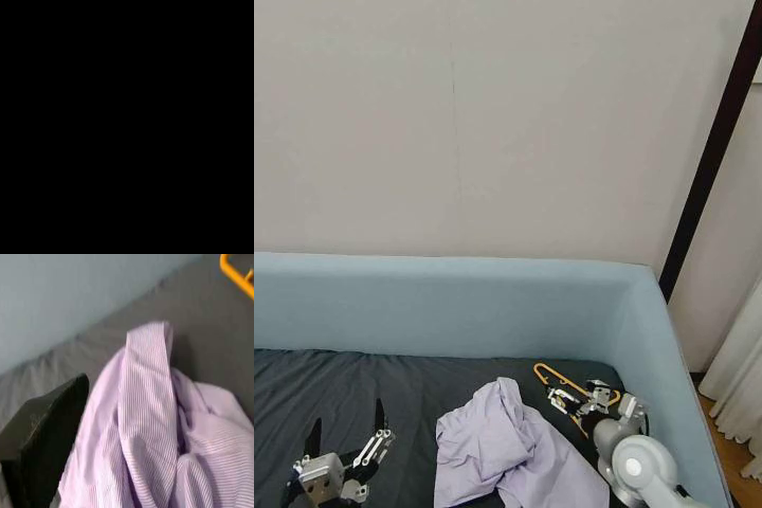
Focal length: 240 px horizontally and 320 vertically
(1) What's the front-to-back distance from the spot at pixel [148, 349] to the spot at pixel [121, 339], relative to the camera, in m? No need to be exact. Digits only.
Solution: 0.20
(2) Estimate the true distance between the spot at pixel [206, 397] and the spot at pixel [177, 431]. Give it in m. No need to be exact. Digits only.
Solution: 0.05
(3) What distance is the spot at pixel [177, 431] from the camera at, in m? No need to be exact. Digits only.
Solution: 0.26
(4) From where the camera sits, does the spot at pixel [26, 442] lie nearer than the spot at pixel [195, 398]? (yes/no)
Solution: yes
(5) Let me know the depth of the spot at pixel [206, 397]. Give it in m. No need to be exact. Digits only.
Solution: 0.27
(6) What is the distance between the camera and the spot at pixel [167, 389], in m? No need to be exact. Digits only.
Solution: 0.27
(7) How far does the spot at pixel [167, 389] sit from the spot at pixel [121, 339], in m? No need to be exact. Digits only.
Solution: 0.25
